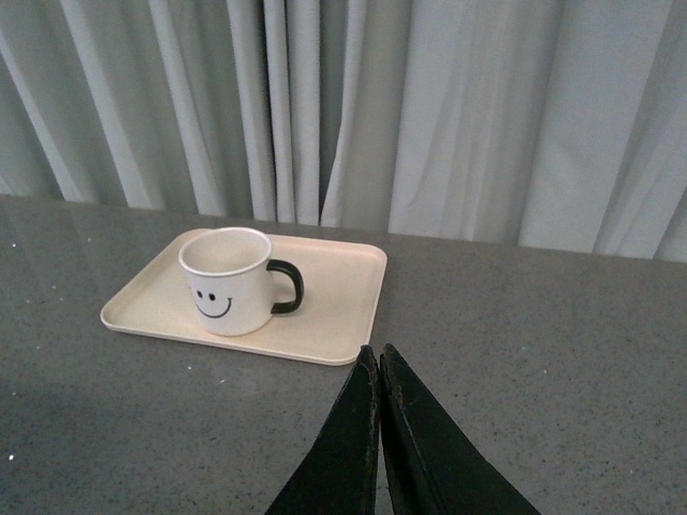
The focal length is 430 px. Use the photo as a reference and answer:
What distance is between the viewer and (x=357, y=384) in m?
0.082

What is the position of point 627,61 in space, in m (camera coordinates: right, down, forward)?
(0.304, -0.215, 0.453)

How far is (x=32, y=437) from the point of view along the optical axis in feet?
1.195

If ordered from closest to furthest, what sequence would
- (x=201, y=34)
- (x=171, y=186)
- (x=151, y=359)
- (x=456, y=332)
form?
(x=151, y=359) → (x=456, y=332) → (x=201, y=34) → (x=171, y=186)

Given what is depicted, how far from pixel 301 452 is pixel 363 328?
15.9cm

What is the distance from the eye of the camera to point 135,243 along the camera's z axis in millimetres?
643

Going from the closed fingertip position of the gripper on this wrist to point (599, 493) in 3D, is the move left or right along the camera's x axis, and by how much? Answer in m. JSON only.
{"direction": "right", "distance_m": 0.184}

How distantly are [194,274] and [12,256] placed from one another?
386 mm

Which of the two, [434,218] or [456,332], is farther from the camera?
[434,218]

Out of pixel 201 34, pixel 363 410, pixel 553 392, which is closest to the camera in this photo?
pixel 363 410

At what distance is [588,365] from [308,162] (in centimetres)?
43.4

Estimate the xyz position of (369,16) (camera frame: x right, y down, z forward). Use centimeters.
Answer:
(3.1, -29.8, 51.3)

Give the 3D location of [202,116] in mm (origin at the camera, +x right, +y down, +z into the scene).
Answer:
(-209, -217, 630)

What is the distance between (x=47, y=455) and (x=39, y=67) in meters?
0.595

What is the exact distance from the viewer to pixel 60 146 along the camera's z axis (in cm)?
71.7

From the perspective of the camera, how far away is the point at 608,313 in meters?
0.498

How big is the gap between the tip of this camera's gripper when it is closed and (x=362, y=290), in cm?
43.5

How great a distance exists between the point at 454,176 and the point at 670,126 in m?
0.243

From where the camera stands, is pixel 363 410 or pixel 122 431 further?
pixel 122 431

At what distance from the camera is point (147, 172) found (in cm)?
70.7

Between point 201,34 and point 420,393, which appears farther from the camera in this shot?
point 201,34

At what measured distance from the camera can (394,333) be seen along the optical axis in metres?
0.472

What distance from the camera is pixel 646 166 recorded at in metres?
0.508

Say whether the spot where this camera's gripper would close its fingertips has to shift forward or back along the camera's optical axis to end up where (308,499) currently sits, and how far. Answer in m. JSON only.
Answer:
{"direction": "back", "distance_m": 0.043}

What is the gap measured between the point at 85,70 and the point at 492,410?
697 mm

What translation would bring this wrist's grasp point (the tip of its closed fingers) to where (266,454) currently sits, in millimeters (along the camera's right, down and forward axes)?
(-71, 135, 249)

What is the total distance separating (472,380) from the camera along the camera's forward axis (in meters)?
0.413
